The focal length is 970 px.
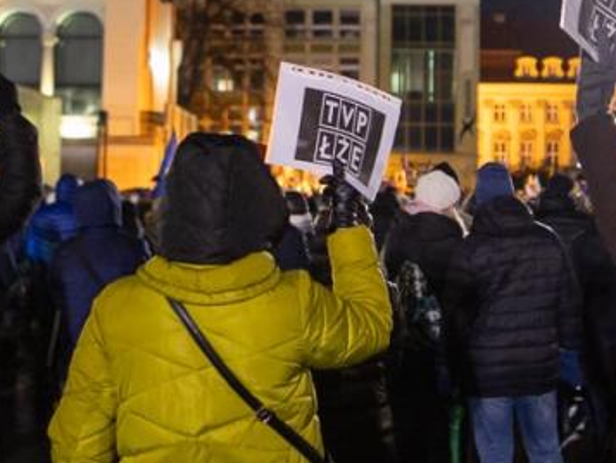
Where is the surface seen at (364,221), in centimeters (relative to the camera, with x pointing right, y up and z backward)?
(17, 3, -301)

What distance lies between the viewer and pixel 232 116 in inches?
2331

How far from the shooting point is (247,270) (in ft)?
7.87

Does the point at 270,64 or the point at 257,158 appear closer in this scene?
the point at 257,158

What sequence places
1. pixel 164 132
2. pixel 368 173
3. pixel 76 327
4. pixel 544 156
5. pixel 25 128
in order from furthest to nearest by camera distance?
1. pixel 544 156
2. pixel 164 132
3. pixel 76 327
4. pixel 368 173
5. pixel 25 128

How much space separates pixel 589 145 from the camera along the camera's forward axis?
9.90 feet

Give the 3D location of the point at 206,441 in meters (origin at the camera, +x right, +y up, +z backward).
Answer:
(-0.25, -0.52, -2.38)

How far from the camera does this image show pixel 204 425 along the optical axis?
7.77 feet

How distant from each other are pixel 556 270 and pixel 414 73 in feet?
192

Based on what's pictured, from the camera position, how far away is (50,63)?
136 ft

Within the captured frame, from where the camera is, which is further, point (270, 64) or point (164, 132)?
point (270, 64)

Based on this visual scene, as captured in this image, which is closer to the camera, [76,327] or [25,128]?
[25,128]

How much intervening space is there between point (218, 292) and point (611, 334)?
5.59 m

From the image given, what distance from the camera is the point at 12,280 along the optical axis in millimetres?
9004

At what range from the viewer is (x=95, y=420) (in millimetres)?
2504

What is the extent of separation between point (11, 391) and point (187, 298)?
9553 millimetres

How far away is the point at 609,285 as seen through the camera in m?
7.48

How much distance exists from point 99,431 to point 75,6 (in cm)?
4198

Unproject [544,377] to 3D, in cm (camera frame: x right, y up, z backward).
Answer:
(133, -82, -560)

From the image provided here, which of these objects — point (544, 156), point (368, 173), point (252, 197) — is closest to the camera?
point (252, 197)

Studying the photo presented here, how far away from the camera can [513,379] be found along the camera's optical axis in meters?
5.54

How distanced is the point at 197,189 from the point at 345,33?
6240 centimetres

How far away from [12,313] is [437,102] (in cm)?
5276
